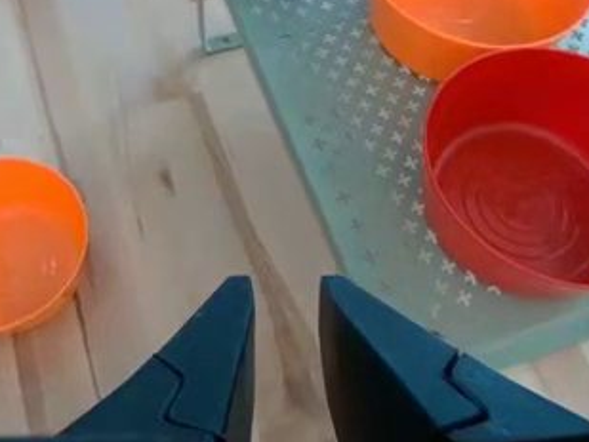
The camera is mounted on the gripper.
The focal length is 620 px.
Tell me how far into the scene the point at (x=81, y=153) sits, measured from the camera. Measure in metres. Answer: 0.460 metres
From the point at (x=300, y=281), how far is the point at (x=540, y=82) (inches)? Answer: 7.9 inches
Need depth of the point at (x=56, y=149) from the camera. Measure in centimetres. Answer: 45.9 centimetres
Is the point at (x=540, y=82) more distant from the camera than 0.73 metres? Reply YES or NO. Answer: NO
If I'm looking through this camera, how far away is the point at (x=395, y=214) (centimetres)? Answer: 30.6 centimetres
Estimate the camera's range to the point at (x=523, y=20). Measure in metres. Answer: 0.365 metres
